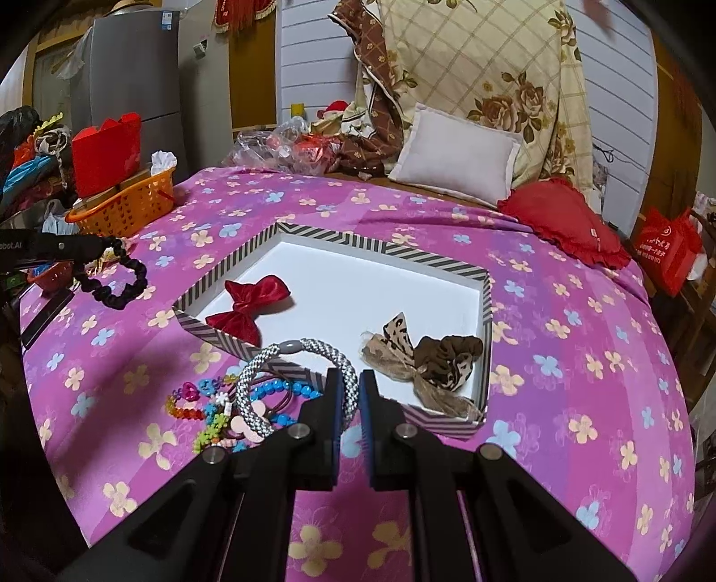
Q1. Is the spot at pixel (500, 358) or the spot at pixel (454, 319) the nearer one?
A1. the spot at pixel (500, 358)

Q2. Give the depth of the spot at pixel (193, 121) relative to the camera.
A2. approximately 129.9 cm

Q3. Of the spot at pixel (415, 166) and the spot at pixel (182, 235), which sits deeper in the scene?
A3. the spot at pixel (415, 166)

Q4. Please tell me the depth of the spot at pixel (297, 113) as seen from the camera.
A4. approximately 102.2 cm

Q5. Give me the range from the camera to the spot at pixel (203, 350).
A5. approximately 26.6 cm

